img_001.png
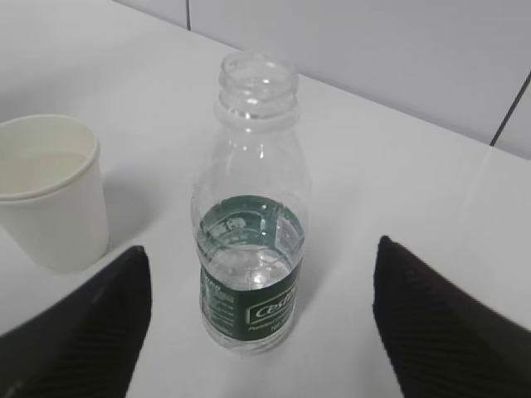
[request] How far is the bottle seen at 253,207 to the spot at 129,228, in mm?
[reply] 171 mm
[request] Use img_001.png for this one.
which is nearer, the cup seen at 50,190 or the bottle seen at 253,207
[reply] The bottle, it seems.
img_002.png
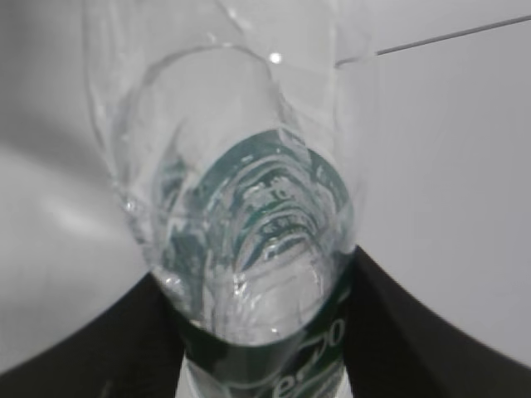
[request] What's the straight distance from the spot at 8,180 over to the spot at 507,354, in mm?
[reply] The distance is about 387 mm.
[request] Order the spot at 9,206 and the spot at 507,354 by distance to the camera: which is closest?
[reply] That would be the spot at 9,206.
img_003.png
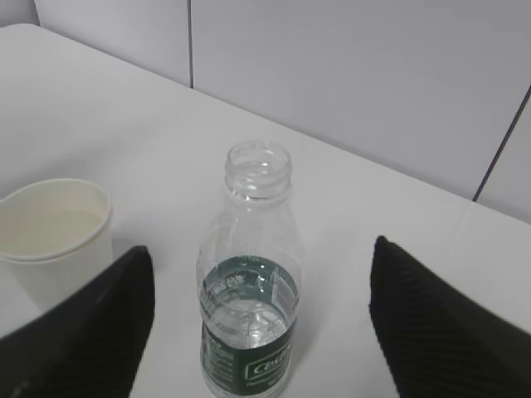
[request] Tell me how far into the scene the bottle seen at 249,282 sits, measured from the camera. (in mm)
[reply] About 208 mm from the camera.
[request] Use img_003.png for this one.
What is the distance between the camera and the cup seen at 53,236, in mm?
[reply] It's roughly 292 mm from the lens.
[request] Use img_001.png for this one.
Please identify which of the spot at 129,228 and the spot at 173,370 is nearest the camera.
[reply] I'd say the spot at 173,370.
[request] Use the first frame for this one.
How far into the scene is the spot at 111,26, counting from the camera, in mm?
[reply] I'd say 578 mm.
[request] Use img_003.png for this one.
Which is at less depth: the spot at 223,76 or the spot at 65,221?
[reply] It's the spot at 65,221.
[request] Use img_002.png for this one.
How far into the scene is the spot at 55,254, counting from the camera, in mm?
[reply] Its depth is about 187 mm.
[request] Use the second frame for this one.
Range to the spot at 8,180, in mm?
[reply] It's about 174 mm away.
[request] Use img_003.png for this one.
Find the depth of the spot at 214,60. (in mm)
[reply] 572 mm from the camera.
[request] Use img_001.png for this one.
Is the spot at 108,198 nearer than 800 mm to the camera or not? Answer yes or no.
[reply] yes
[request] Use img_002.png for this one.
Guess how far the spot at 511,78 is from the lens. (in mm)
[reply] 423 mm.
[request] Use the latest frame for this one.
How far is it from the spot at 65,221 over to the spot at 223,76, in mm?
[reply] About 342 mm.
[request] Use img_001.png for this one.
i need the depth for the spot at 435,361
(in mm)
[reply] Its depth is about 85 mm.
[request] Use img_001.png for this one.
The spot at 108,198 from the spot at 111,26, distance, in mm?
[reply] About 344 mm.
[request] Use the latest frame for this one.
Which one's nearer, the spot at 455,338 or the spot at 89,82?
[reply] Should be the spot at 455,338.
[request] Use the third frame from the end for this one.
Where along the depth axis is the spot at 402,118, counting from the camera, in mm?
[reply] The depth is 446 mm.
